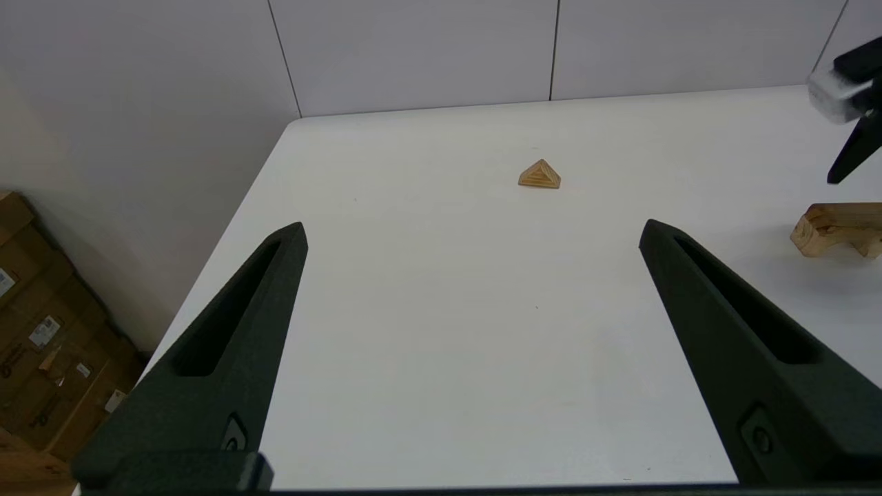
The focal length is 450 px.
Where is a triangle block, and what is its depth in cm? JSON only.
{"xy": [540, 176], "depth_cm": 51.7}
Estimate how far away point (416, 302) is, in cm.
39.3
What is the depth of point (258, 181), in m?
0.567
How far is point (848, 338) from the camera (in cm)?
33.7
